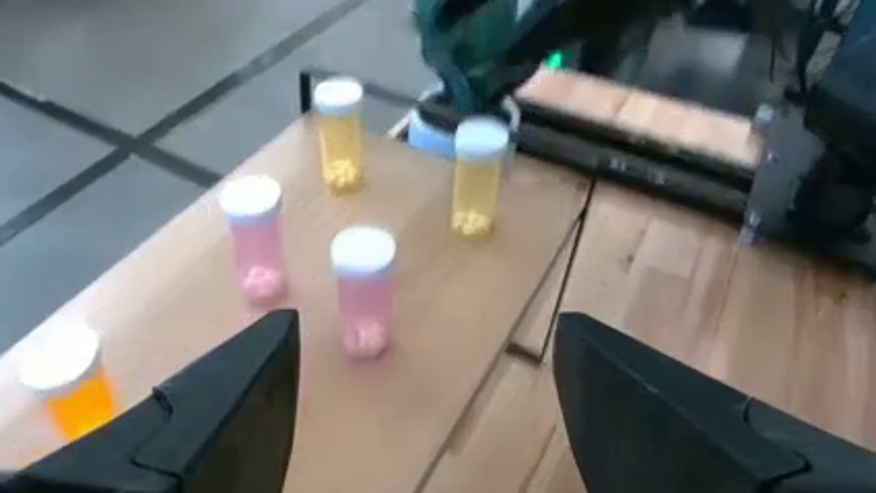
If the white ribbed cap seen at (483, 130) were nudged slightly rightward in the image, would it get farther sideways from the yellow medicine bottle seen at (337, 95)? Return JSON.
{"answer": "yes"}
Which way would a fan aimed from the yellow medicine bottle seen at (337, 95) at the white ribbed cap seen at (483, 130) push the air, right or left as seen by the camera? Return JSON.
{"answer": "right"}
